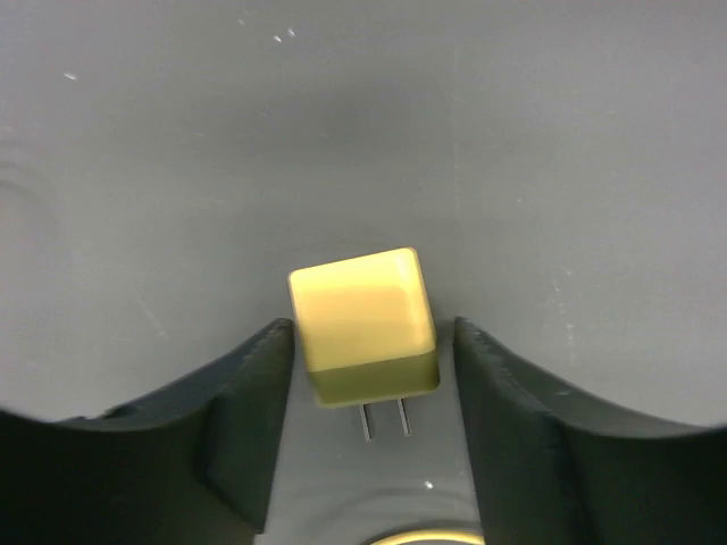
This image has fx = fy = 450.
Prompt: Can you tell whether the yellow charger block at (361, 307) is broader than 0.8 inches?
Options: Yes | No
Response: Yes

